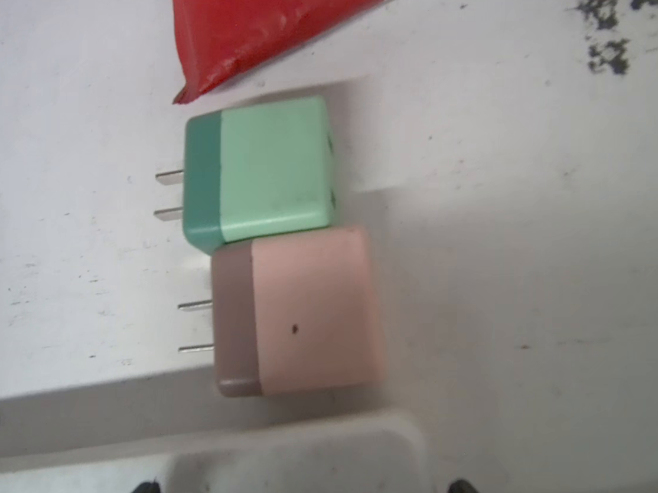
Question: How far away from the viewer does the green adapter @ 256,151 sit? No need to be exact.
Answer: Approximately 12 cm.

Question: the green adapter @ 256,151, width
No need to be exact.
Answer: Best guess: 5 cm.

